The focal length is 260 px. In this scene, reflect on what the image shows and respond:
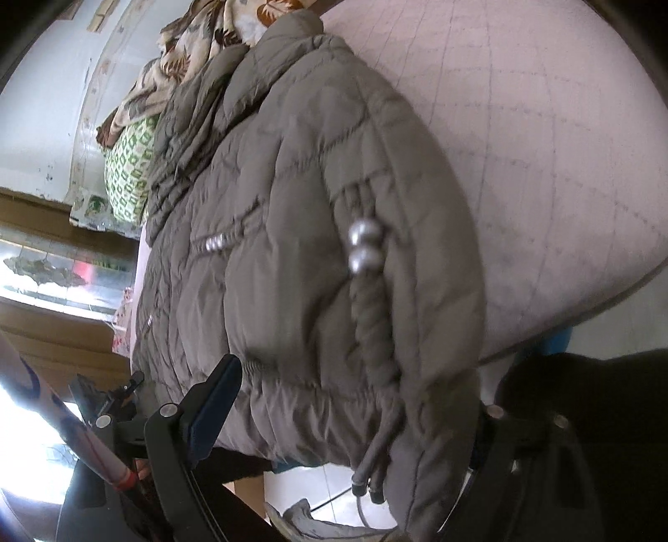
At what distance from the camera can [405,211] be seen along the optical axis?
0.075 meters

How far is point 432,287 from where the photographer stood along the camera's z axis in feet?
0.225

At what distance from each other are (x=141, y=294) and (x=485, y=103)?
53.6 cm

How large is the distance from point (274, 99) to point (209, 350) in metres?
0.193

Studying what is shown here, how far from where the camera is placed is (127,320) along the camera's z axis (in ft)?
2.548

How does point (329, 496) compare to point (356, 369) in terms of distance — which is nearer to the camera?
point (356, 369)

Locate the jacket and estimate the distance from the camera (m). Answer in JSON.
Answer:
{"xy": [292, 249], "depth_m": 0.104}

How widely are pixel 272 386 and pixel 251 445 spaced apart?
0.050 m

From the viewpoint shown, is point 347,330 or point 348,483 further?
point 348,483

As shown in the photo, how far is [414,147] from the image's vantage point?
77mm

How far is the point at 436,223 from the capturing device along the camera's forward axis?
0.230 ft

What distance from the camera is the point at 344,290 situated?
0.288ft

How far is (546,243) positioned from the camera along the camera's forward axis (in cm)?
7.1

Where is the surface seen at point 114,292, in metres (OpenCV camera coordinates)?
(-1.100, 0.022, 0.967)

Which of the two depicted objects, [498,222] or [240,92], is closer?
[498,222]

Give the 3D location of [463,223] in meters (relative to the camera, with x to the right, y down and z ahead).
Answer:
(0.041, -0.020, 0.069)

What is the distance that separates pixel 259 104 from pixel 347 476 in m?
0.746

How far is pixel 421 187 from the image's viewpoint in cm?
7.3

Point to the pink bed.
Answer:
[542, 146]
